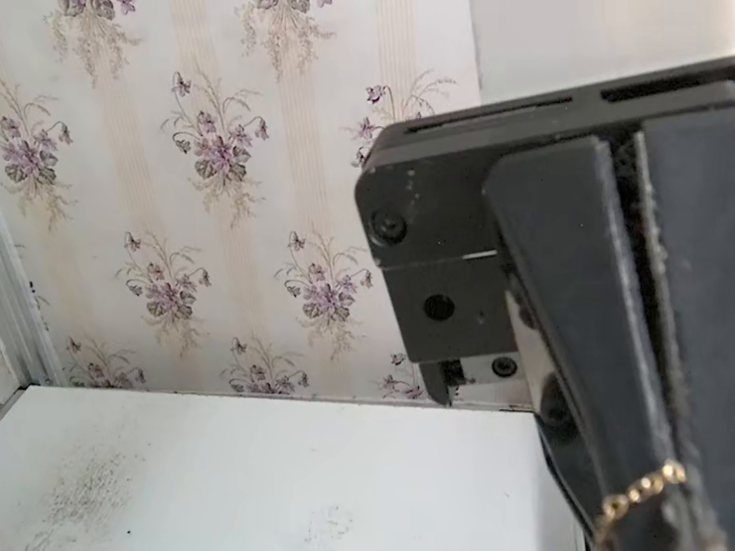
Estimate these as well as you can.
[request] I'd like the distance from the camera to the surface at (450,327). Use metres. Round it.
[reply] ~0.15 metres
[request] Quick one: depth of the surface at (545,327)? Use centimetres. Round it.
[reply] ~9 centimetres
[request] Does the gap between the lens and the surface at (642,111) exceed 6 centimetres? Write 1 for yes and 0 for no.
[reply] 1
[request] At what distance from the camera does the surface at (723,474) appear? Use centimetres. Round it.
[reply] ~7 centimetres
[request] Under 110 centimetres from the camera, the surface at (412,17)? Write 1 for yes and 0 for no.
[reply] 1
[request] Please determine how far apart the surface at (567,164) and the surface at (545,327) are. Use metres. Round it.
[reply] ~0.03 metres
